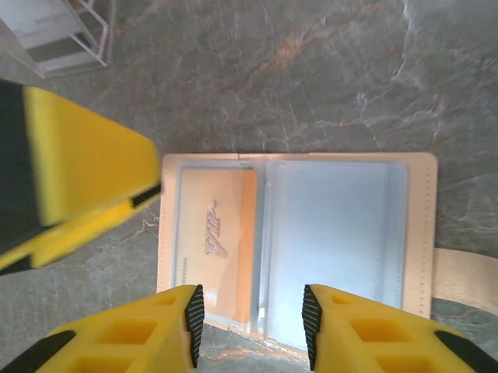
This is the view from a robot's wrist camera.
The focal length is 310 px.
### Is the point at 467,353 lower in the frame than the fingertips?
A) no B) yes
B

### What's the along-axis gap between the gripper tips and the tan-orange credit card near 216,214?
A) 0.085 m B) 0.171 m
A

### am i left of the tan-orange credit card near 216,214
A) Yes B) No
B

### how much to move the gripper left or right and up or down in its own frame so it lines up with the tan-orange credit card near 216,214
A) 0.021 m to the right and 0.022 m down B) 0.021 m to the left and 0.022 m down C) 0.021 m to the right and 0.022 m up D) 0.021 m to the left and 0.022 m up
B

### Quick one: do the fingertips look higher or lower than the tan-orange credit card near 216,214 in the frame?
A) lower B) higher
A

